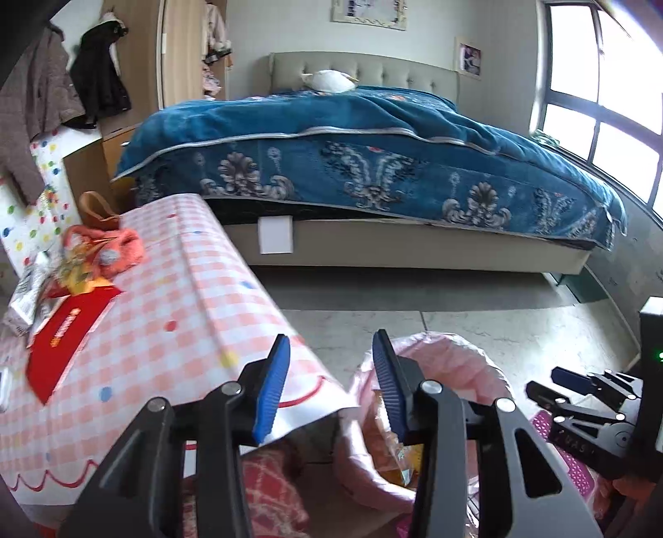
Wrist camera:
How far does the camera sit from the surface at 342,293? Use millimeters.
Approx. 828 millimeters.
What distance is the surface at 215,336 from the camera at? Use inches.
Approx. 7 inches.
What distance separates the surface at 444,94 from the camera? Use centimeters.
Approx. 180 centimeters.
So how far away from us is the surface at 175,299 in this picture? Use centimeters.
Approx. 21 centimeters.
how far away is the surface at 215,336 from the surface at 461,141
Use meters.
Approx. 0.58 meters.
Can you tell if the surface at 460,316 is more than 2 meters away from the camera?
No.
